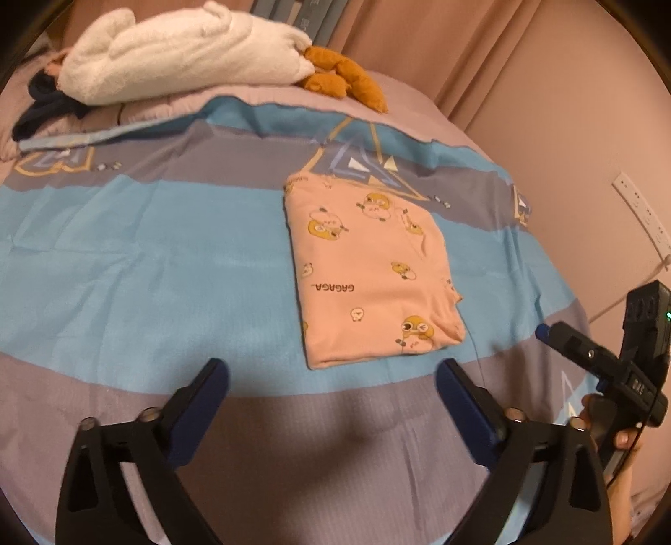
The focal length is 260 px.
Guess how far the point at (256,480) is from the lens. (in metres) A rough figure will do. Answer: 0.13m
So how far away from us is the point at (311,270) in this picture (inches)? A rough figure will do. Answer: 9in
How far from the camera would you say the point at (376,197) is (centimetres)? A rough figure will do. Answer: 32cm
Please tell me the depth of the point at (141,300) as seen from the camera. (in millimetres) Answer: 174mm
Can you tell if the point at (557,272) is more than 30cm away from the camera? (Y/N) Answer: Y
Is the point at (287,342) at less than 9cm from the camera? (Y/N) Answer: N
